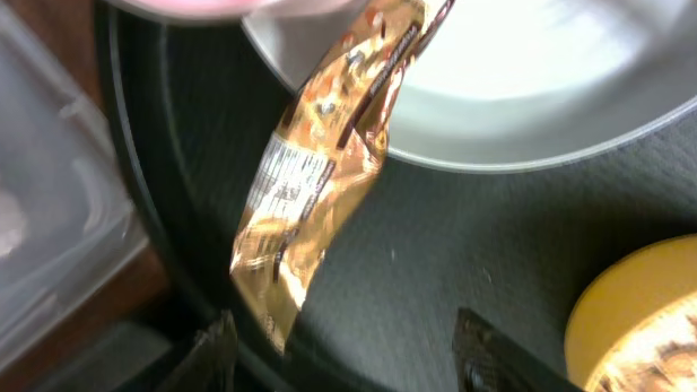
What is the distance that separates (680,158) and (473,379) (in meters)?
0.126

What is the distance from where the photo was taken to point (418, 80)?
0.140 m

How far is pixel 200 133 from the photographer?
0.169 meters

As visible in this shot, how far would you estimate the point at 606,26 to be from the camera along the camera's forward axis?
125mm

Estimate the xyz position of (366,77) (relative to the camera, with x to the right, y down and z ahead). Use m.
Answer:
(0.005, -0.033, 0.104)

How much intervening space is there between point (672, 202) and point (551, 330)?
0.239 ft

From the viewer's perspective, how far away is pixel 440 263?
6.62 inches

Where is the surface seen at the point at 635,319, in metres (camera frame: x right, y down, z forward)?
(0.092, 0.039, 0.116)

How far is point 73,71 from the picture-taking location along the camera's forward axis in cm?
16.9

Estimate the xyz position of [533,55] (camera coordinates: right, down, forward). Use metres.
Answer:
(0.067, -0.051, 0.132)

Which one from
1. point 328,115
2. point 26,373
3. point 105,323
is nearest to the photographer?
point 328,115

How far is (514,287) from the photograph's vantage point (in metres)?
0.165

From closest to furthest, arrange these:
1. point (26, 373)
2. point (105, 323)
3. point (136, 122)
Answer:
point (136, 122)
point (105, 323)
point (26, 373)

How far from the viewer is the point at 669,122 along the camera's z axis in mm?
134

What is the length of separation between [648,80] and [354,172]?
10.5cm

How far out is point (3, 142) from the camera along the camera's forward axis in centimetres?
18.5

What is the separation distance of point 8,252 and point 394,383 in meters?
0.232

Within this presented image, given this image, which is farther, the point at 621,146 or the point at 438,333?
the point at 438,333

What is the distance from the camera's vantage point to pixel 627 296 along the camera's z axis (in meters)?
0.127

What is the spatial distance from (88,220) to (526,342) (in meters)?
0.229

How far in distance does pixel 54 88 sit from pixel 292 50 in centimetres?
11.8

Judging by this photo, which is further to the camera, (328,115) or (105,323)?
(105,323)
